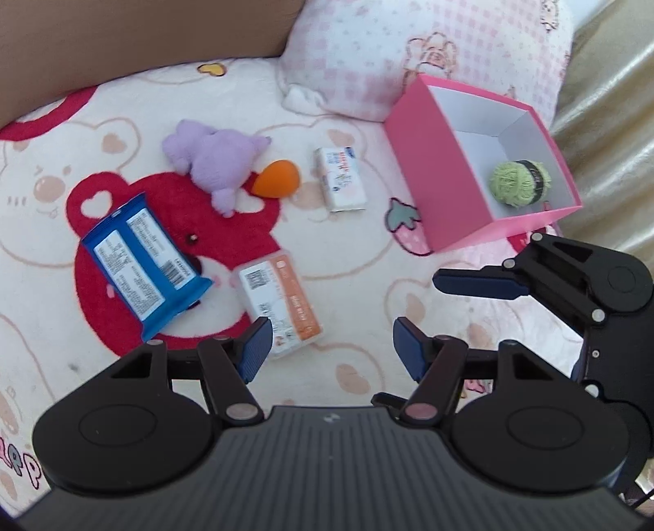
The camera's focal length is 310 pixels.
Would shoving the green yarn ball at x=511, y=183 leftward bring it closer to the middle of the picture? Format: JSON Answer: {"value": "yes"}
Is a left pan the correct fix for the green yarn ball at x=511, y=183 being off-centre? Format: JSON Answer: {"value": "no"}
